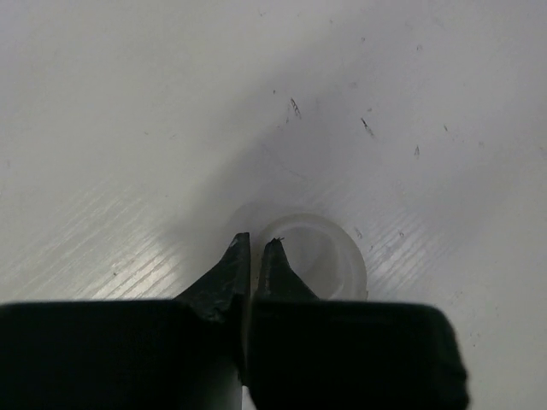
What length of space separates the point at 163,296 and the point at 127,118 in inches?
3.11

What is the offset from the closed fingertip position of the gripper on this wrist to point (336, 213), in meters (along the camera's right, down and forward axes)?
(0.036, -0.014, 0.009)

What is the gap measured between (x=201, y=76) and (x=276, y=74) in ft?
0.111

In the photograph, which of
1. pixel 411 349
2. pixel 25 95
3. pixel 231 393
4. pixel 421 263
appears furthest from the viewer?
pixel 421 263

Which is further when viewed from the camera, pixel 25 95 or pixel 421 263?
pixel 421 263

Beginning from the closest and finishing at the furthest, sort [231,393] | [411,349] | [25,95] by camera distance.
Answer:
[411,349] → [231,393] → [25,95]

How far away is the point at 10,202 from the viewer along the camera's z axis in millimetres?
137

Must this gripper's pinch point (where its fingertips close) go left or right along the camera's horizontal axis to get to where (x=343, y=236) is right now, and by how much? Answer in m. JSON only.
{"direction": "right", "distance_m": 0.039}

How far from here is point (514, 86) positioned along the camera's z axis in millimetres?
174

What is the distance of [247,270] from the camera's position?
103mm

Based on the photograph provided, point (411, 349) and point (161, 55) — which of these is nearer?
point (411, 349)

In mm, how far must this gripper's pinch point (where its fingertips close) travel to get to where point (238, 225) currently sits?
13

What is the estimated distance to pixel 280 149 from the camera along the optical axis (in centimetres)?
15.4

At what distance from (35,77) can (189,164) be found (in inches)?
2.81

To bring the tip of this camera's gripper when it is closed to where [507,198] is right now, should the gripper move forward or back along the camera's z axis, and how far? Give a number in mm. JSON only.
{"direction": "forward", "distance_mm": 25}

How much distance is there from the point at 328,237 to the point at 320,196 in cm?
2.0

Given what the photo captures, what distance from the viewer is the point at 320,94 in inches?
6.18

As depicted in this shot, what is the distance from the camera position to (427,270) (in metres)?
0.168

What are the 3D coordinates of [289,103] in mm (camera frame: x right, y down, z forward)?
(7, -48, 155)

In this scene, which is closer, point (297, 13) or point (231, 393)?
point (231, 393)

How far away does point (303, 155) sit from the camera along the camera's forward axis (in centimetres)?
15.6

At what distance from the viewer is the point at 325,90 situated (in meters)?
0.157

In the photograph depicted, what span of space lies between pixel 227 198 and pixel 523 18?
0.589 ft

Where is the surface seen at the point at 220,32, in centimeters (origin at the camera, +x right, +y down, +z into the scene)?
(-2.4, -7.9, 14.9)

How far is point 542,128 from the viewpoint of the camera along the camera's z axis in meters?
0.177

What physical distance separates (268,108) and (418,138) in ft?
0.248

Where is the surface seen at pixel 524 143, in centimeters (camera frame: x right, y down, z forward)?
(13.3, -3.4, 17.5)
